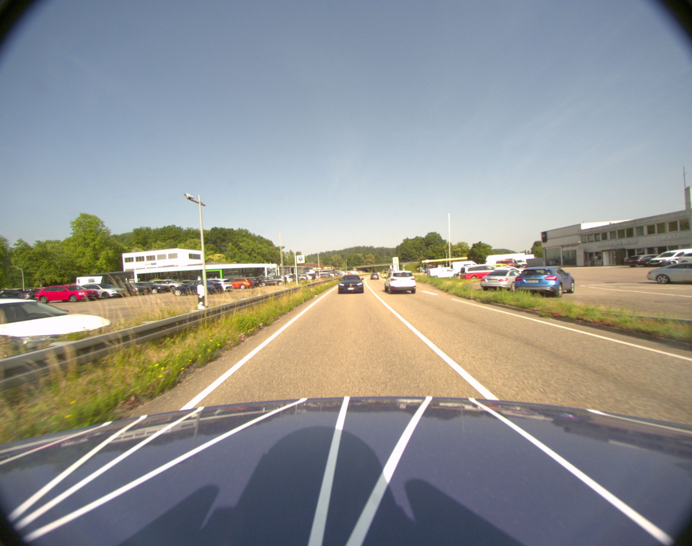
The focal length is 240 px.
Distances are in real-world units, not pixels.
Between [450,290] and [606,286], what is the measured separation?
10.9m

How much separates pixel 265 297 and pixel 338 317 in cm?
356

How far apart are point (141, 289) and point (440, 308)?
104 feet

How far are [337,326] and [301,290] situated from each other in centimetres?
671

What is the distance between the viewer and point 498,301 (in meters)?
10.1

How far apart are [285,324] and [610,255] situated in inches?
2093

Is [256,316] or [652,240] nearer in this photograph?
[256,316]

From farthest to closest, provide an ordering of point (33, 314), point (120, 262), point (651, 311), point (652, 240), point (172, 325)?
1. point (120, 262)
2. point (652, 240)
3. point (651, 311)
4. point (33, 314)
5. point (172, 325)

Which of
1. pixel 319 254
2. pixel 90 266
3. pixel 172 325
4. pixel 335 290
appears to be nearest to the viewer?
pixel 172 325

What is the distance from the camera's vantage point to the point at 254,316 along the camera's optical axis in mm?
7443

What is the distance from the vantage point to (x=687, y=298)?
1035 centimetres

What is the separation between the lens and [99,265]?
62.7 meters

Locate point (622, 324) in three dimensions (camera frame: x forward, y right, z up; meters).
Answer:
(5.70, 6.46, -1.14)

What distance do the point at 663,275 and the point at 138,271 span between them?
78711 millimetres

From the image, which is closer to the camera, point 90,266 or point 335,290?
point 335,290

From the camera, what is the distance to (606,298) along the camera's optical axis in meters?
11.5

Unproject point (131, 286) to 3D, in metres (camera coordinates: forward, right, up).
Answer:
(27.10, -24.07, -1.21)

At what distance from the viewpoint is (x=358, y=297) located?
1607 cm

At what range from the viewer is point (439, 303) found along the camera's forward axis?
1218 centimetres

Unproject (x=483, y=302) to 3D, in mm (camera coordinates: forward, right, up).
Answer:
(11123, 6237, -1252)

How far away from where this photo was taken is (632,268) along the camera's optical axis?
29.6 metres

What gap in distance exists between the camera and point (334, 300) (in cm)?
1496

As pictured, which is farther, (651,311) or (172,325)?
(651,311)
